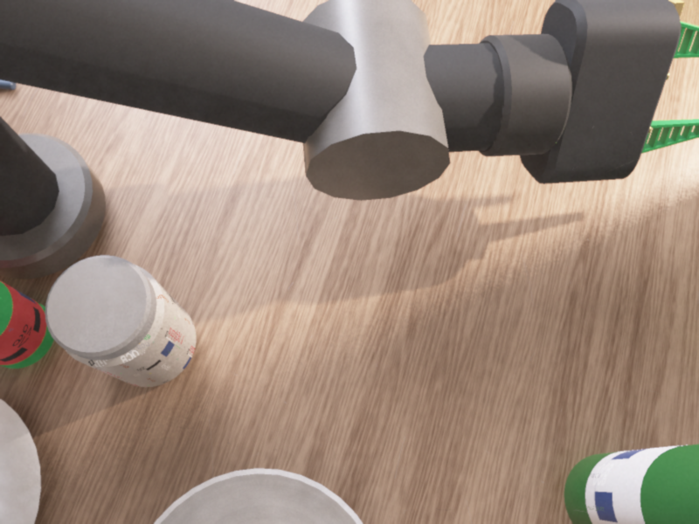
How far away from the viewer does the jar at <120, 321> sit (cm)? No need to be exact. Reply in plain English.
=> 35 cm, roughly.
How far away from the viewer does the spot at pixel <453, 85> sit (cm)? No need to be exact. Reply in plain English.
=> 34 cm, roughly.
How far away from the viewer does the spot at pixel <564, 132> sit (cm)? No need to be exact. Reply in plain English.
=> 37 cm, roughly.
